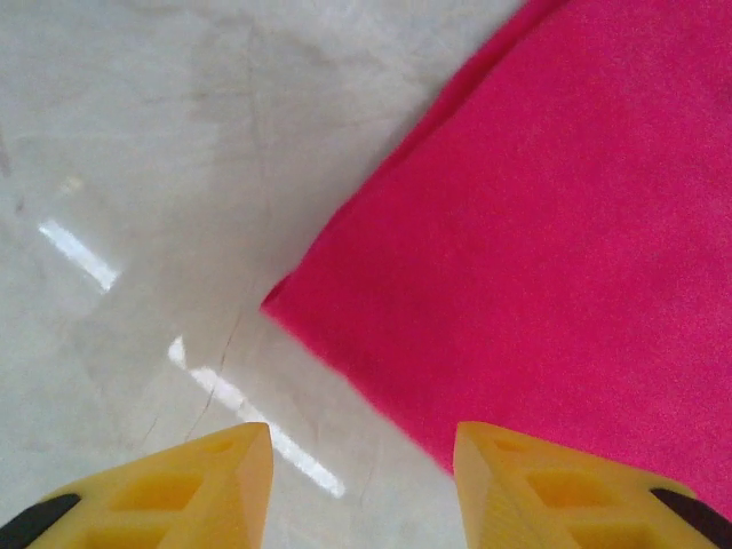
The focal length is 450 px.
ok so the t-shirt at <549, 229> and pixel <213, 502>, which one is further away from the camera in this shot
The t-shirt at <549, 229> is more distant.

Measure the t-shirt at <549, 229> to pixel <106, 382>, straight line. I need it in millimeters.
My estimate is 112 millimeters.

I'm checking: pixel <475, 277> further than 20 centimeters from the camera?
no

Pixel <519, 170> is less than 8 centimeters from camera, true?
no

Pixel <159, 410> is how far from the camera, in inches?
Maybe 4.3 inches.

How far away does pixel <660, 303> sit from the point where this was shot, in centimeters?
It's roughly 12.1 centimeters from the lens.

